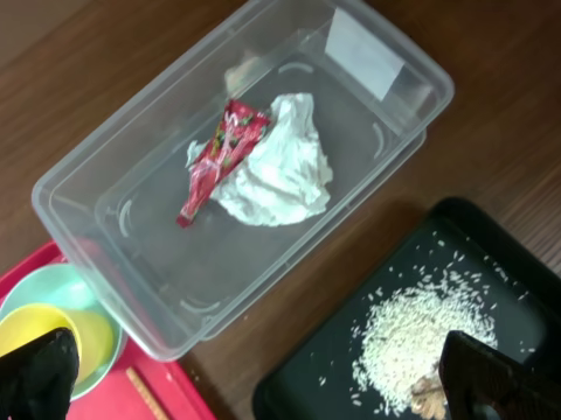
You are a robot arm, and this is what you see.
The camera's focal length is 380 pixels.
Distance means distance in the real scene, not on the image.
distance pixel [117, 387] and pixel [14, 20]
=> around 0.466m
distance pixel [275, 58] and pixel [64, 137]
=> around 0.258m
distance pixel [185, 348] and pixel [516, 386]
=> around 0.237m
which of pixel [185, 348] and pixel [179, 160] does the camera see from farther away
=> pixel [179, 160]
